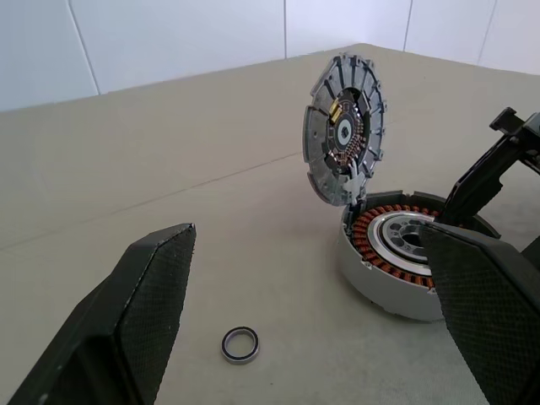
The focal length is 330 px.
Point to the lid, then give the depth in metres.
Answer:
[345, 126], 0.192 metres

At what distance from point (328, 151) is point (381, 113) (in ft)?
0.160

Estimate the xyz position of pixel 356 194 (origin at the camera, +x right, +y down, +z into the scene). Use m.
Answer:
(0.055, -0.007, 0.212)

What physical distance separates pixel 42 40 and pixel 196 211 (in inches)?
17.41

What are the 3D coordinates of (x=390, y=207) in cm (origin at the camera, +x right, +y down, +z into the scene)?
(8.3, 0.1, 22.7)

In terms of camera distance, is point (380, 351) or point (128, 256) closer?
point (128, 256)

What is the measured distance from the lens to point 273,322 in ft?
0.606

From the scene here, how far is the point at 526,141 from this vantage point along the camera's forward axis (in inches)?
6.82

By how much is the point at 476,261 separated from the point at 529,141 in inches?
5.57

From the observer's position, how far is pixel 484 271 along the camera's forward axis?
71 millimetres

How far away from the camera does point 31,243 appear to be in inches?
9.79

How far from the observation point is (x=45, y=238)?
25.2cm

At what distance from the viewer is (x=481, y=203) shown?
18.7cm

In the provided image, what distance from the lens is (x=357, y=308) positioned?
19.1 centimetres

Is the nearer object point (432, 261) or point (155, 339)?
point (155, 339)

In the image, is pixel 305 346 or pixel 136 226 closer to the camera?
pixel 305 346

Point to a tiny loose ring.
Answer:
(240, 342)

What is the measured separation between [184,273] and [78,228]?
212 mm

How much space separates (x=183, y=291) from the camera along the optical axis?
9.2cm
